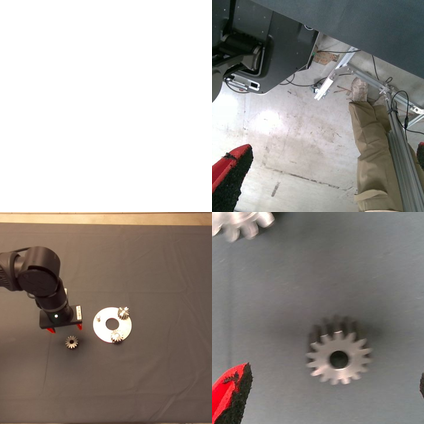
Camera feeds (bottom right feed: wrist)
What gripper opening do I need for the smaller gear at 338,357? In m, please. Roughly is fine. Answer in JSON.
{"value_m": 0.04}
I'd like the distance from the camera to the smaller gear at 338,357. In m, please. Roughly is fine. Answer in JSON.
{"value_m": 0.16}
